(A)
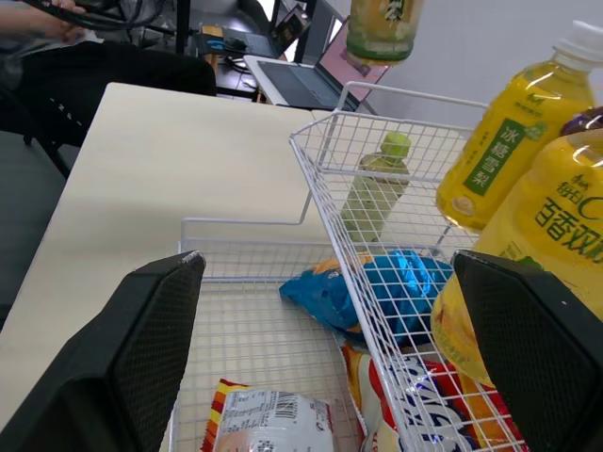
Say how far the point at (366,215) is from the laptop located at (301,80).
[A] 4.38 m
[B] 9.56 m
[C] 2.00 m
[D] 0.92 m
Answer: [D]
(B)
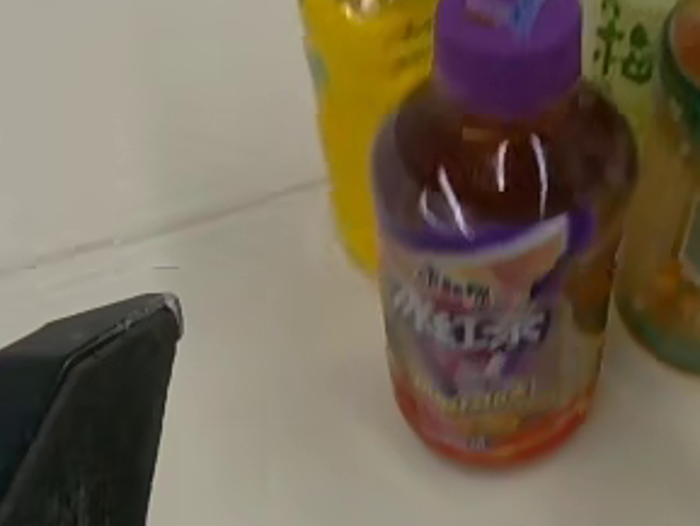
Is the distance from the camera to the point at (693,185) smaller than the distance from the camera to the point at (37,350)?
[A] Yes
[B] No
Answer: [B]
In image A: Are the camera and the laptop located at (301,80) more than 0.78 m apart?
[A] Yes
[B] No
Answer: [A]
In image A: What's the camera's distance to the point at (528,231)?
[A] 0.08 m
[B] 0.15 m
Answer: [B]
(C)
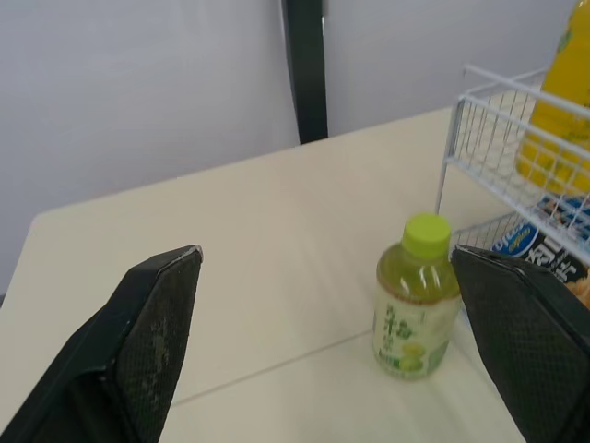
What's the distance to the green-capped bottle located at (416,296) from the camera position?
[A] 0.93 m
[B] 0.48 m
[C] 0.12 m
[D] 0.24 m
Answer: [D]
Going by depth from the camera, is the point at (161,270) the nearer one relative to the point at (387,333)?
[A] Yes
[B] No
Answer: [A]
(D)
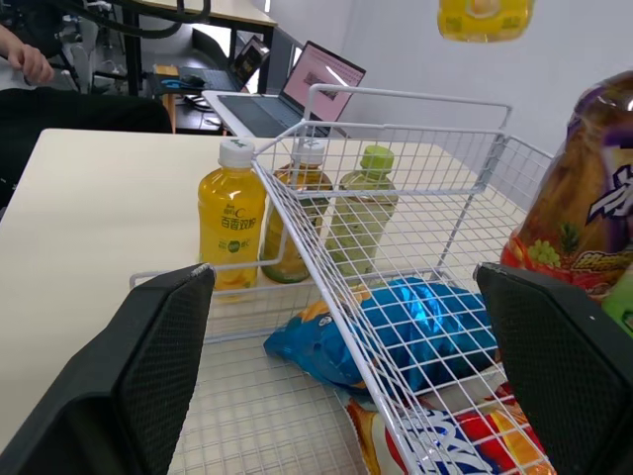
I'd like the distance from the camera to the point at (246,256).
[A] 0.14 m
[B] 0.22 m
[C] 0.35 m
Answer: [C]
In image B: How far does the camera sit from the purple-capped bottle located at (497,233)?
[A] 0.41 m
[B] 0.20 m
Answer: [B]
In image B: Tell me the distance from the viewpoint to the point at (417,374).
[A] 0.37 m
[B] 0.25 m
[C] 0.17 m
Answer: [B]
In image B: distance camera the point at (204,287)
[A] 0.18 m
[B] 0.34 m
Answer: [B]
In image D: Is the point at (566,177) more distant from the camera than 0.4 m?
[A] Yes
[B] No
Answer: [B]
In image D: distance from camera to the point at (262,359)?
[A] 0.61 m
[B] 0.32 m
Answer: [B]
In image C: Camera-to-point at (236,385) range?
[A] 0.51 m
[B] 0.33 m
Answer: [B]
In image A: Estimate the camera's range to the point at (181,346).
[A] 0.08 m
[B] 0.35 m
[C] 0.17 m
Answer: [A]
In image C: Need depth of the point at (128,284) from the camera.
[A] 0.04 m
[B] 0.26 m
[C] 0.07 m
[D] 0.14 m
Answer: [C]
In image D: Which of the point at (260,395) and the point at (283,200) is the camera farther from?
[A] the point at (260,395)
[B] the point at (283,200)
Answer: [A]
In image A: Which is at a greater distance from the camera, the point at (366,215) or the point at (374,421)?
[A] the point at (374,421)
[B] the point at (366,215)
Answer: [B]
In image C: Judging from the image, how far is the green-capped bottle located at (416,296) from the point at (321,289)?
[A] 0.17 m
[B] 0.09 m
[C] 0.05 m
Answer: [A]
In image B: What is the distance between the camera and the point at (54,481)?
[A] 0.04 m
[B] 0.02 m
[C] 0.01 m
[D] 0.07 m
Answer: [D]
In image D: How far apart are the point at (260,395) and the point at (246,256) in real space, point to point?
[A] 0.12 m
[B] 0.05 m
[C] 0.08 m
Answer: [A]
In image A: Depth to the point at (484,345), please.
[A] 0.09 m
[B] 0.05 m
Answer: [A]
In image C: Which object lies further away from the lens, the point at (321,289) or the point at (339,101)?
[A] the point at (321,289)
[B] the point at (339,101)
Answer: [B]
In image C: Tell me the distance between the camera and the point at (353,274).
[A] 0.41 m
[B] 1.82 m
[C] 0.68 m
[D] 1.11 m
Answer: [A]
